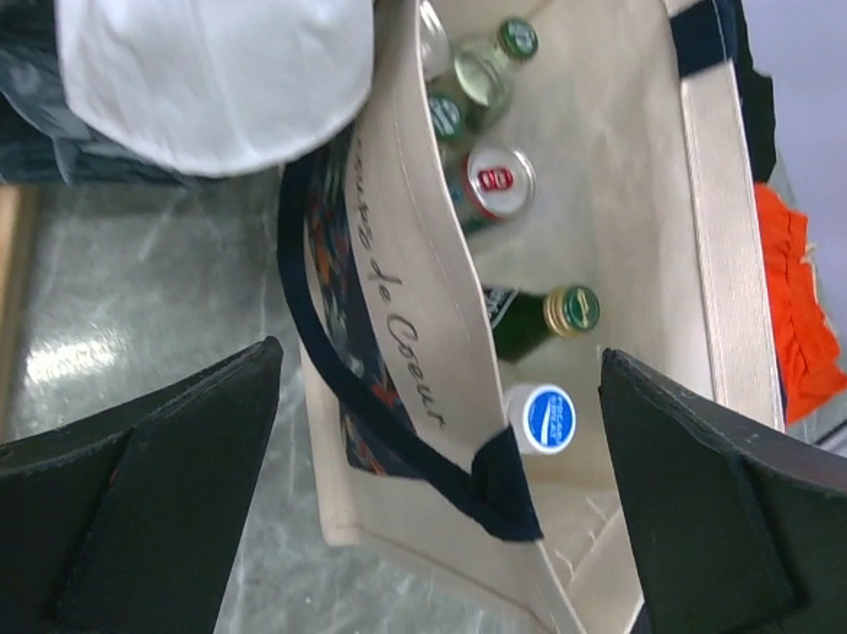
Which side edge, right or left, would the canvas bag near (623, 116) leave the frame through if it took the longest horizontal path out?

Left

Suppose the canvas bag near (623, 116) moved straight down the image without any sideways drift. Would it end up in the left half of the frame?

No

